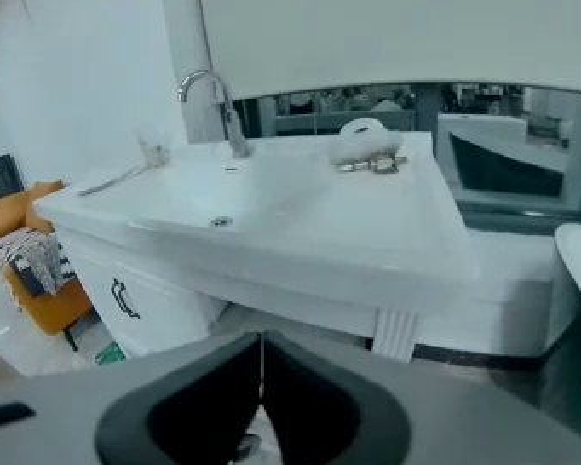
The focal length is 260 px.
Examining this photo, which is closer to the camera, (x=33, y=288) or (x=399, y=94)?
(x=33, y=288)

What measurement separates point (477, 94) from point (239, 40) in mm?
1210

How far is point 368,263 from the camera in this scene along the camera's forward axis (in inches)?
8.92

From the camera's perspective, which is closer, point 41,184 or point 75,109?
point 75,109

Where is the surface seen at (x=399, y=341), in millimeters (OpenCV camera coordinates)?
(129, 129, 288)

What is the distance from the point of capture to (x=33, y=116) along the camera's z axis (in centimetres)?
124.9

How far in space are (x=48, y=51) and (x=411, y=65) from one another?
1.855 metres

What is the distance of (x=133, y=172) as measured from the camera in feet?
2.535

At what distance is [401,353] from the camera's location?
0.295 m

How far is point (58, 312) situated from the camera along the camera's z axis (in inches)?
34.67

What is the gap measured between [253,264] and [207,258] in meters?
0.065

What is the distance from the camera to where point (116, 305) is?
0.640 m

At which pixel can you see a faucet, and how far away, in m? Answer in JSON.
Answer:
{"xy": [237, 142], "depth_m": 0.673}

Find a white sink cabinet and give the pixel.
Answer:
(278, 234)

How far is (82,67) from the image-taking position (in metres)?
0.846

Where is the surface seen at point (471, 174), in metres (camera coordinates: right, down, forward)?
(1.003, -0.293, 1.258)

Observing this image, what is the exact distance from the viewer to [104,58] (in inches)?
30.67

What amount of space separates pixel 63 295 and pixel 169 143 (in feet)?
2.728

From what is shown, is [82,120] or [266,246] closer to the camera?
[266,246]
